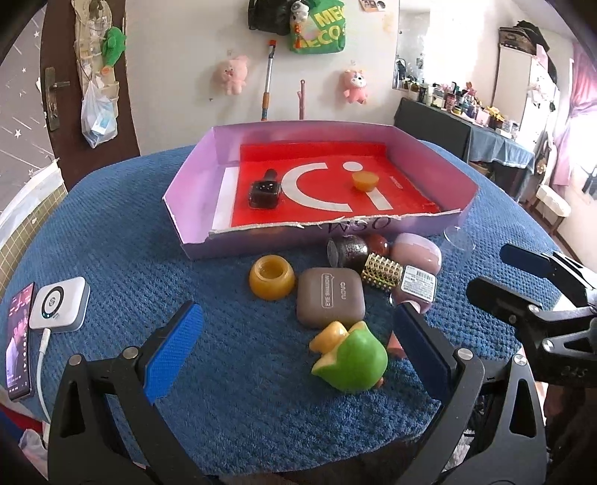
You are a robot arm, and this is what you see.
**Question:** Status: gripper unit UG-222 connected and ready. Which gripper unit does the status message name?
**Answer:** Unit UG-222

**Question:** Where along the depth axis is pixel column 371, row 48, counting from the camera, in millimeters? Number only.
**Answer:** 1075

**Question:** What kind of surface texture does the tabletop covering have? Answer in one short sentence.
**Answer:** It has a bumpy, woven-looking texture.

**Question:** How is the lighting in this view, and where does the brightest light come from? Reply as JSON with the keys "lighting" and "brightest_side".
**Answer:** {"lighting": "bright", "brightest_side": "right"}

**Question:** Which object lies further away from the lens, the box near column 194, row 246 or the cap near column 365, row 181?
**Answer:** cap

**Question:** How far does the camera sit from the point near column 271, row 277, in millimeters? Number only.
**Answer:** 178

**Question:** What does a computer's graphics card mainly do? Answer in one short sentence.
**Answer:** It renders the images that are shown on the screen.

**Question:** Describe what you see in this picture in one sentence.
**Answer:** Gripper jaws reach over a round table covered in blue cloth, where a shallow purple box with a red bottom sits behind a cluster of small items, with a phone off to the left and a cluttered room behind.

